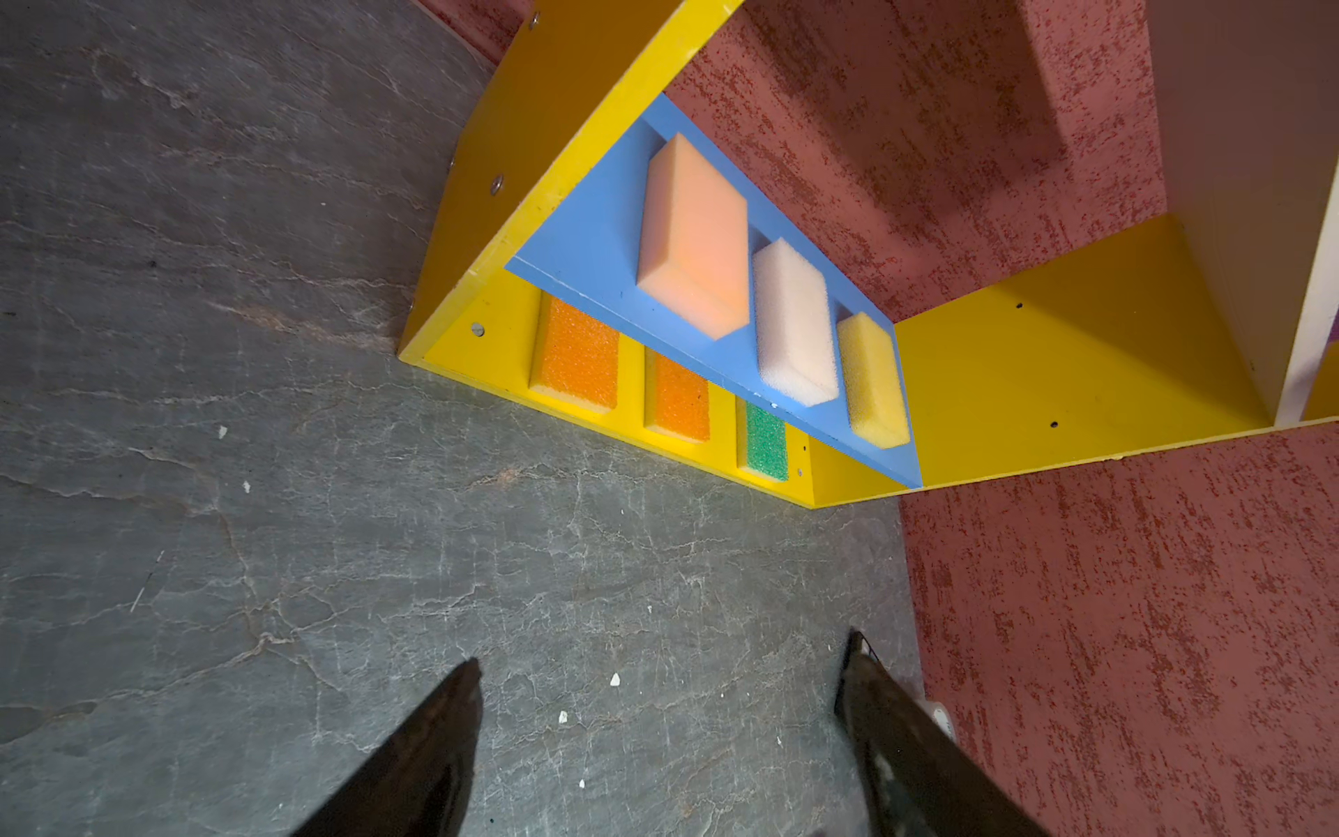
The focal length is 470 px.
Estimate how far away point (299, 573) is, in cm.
25.1
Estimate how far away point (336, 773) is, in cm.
24.1
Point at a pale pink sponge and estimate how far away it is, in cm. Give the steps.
Pixel: (797, 358)
Opposite edges: (784, 241), (801, 403)
Size in the image = √((801 - 784)² + (403 - 241)²) = 163 px
Actual size ≈ 12.0 cm
Distance from the camera = focal length · actual size / size in the image = 470 · 12.0 / 163 = 34.6 cm
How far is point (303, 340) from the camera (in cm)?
27.9
